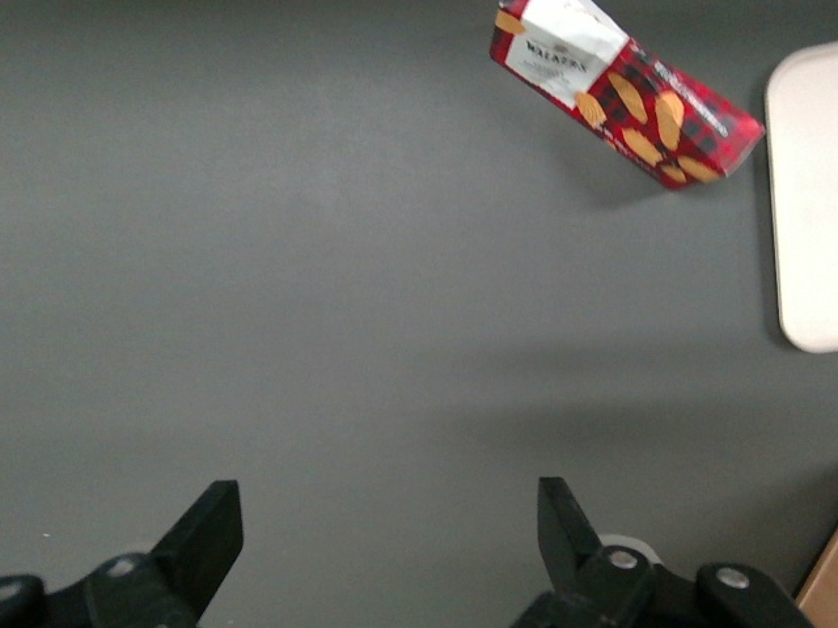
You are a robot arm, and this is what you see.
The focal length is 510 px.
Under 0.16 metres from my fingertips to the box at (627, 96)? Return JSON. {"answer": false}
